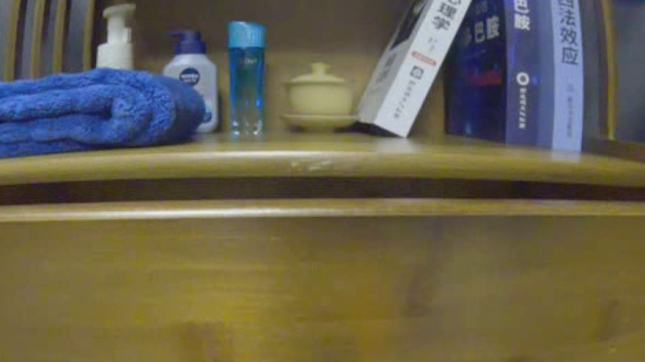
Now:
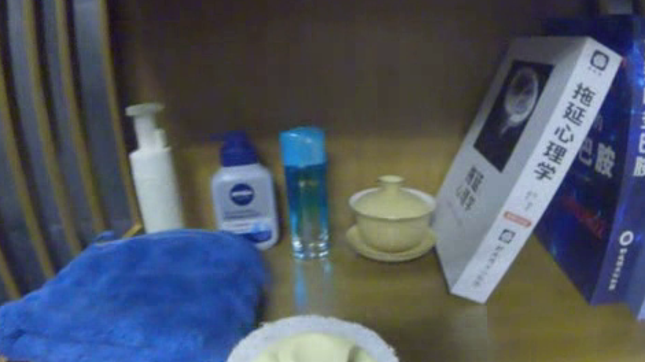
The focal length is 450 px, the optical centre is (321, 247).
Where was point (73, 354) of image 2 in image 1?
[29, 100]
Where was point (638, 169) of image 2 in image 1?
[518, 23]
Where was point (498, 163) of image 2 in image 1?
[407, 38]
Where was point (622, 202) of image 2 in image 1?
[510, 48]
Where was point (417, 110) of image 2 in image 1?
[342, 33]
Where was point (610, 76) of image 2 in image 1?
out of view
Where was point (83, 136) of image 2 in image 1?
[63, 29]
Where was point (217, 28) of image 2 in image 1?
out of view
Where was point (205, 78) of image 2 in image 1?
[170, 6]
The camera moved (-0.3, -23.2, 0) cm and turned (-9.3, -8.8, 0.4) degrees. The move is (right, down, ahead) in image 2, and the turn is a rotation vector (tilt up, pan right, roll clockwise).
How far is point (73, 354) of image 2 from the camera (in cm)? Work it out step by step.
Match in image 1: (29, 100)
Lens distortion: too large to triangulate
Depth by eye ≈ 24.9 cm
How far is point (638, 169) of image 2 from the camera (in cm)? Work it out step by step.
Match in image 1: (518, 23)
Lens distortion: too large to triangulate
Depth by eye ≈ 27.4 cm
